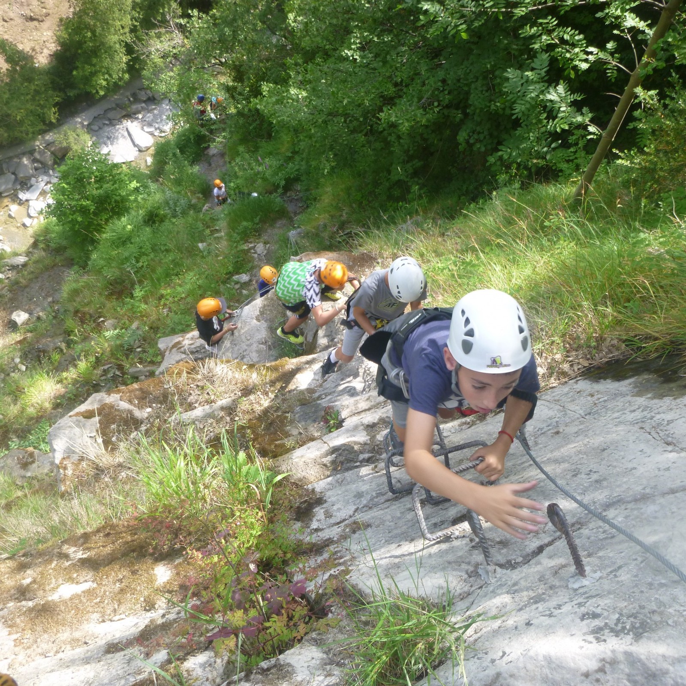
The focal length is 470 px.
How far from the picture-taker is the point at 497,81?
6.40 meters

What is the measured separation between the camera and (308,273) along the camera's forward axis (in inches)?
206

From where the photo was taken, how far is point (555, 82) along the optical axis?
21.7ft

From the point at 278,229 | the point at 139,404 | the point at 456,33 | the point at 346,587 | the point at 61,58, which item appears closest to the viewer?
the point at 346,587

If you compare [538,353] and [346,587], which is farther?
[538,353]

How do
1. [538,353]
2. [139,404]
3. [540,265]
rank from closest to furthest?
[538,353], [540,265], [139,404]

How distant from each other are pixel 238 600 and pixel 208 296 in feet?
31.1

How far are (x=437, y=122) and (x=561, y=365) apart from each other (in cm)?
603

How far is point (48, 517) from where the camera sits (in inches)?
152

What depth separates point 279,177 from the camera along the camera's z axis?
12.3 metres

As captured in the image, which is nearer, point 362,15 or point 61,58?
point 362,15

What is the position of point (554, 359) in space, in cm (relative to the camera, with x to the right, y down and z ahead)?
(149, 12, 332)

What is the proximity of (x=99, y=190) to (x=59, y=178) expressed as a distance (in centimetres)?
248

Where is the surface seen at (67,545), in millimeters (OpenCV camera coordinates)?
(-1852, 1357, 3156)

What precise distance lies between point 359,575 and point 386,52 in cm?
784

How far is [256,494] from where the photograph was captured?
302cm

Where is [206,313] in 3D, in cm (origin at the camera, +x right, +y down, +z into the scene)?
(-196, -42, 676)

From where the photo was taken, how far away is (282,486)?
10.5 ft

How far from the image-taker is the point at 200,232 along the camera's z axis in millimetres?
12758

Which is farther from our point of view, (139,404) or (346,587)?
(139,404)

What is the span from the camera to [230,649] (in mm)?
2029

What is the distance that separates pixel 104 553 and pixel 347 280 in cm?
333

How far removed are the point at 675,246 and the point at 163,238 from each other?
12.4m
